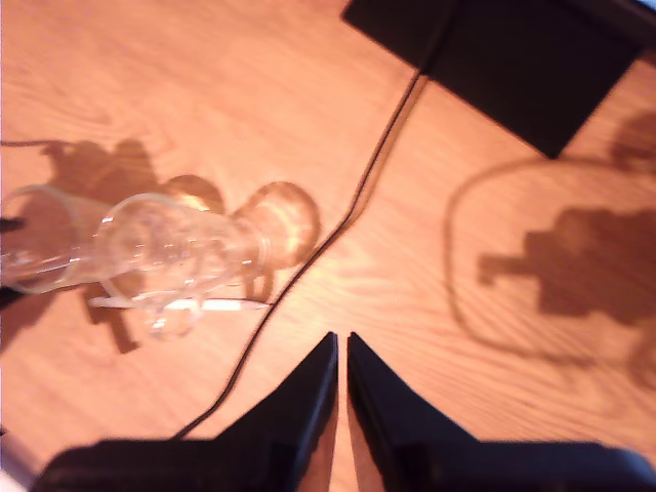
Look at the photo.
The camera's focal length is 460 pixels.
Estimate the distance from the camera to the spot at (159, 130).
37.8 centimetres
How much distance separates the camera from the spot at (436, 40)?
32.8 centimetres
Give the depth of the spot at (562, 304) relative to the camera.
31.1 centimetres
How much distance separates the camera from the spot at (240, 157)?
36.3 centimetres
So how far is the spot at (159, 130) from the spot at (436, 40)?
22.4 centimetres
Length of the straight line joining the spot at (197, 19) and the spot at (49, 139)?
16.3 centimetres
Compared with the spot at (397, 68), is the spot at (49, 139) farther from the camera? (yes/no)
yes
